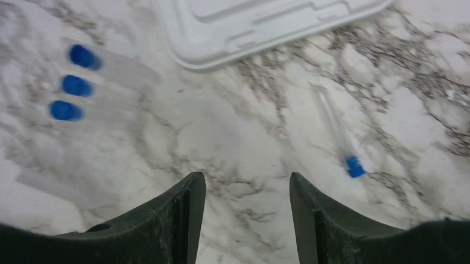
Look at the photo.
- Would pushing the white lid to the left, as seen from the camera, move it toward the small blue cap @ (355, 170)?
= no
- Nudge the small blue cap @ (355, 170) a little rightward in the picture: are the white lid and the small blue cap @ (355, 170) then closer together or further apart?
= further apart
